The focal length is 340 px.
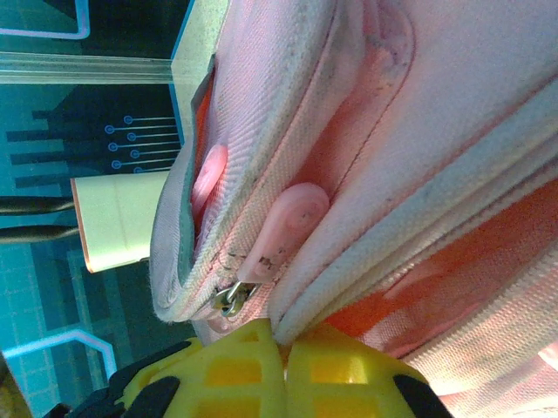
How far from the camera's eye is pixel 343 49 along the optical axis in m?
0.075

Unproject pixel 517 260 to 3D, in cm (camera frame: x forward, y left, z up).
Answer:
(7.4, -5.2, -1.1)

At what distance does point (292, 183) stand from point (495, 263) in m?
0.051

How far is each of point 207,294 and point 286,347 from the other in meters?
0.037

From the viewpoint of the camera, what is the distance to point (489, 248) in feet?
0.250

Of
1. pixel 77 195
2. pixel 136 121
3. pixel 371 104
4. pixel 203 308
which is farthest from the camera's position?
pixel 136 121

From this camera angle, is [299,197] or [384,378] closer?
[384,378]

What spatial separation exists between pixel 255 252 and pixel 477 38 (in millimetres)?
70

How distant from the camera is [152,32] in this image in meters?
0.627

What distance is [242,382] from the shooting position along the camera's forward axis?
71 millimetres

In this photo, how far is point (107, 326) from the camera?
2.142 ft

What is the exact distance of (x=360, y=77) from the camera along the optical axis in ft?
0.266

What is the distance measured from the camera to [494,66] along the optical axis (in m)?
0.062

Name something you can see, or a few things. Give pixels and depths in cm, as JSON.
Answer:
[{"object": "metal zip slider", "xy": [228, 296], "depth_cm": 10.0}]

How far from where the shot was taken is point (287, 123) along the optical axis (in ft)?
0.261

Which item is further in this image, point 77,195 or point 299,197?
point 77,195

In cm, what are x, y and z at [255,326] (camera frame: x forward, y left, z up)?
(8.5, 0.6, -2.9)
